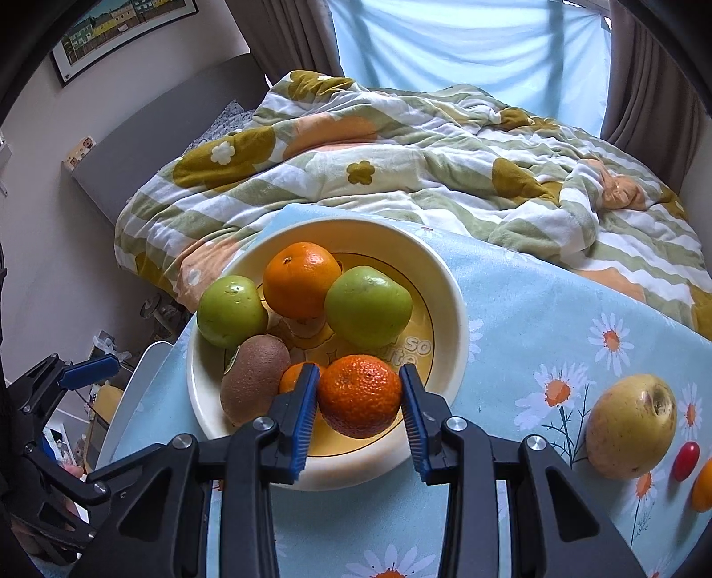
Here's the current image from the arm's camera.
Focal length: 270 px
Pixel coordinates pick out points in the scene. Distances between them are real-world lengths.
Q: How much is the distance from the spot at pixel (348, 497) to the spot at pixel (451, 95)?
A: It comes to 45.2 in.
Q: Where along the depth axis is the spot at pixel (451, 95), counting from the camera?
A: Approximately 29.8 in.
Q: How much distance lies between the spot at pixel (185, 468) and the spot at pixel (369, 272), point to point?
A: About 5.2 in.
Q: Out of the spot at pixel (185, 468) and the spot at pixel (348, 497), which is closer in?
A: It's the spot at pixel (185, 468).
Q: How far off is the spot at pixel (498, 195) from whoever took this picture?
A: About 19.4 in from the camera.
